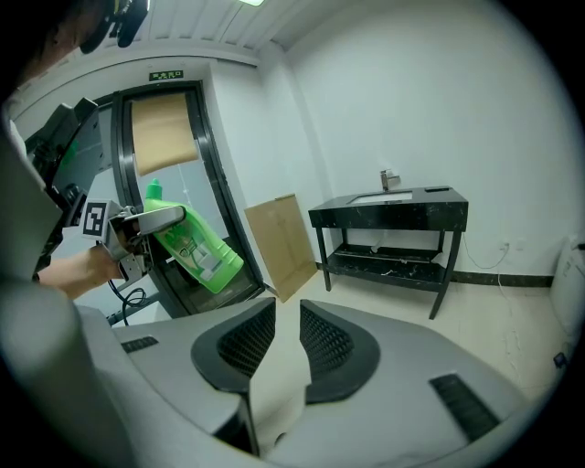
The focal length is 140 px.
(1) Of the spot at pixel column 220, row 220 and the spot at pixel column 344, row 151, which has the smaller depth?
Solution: the spot at pixel column 344, row 151
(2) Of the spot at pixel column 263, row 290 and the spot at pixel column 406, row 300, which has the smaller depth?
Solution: the spot at pixel column 406, row 300
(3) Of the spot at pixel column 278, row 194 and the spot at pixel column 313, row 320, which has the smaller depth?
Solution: the spot at pixel column 313, row 320
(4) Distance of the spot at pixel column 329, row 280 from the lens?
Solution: around 4.1 ft
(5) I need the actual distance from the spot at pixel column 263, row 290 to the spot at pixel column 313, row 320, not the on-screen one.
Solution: around 5.4 ft
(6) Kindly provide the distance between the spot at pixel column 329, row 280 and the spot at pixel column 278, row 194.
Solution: around 3.2 ft
